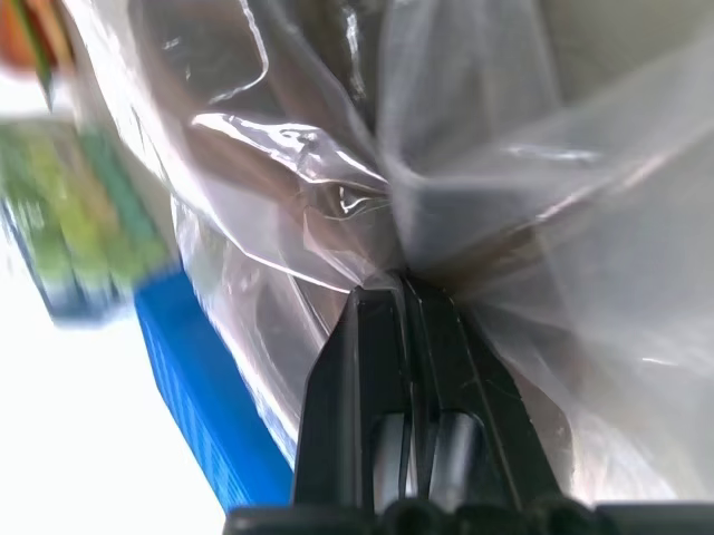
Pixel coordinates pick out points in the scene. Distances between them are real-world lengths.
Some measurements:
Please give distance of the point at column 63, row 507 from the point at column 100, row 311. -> Around 18.8 cm
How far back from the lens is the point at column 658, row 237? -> Around 8.7 cm
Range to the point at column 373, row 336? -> Around 7.1 cm
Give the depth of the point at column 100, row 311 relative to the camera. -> Around 43.4 cm
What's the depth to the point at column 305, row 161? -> Around 10.0 cm
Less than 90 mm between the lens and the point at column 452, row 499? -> Yes
